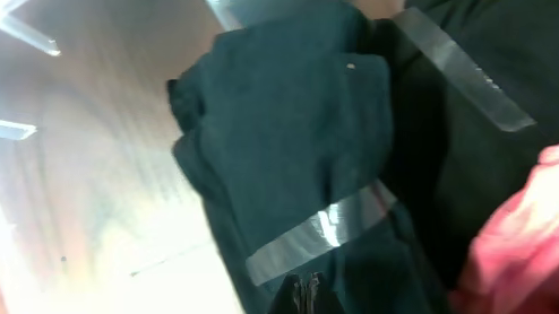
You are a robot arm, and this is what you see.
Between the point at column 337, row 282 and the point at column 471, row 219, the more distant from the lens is the point at column 471, row 219.
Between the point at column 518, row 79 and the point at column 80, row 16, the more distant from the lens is the point at column 80, row 16.
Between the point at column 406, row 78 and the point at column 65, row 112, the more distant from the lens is the point at column 65, row 112.
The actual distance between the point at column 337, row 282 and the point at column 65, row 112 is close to 26.1 cm.
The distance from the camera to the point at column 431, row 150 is 15.7 cm.
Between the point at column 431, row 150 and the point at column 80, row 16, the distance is 28.4 cm.
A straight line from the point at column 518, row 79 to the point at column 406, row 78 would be 4.7 cm long.
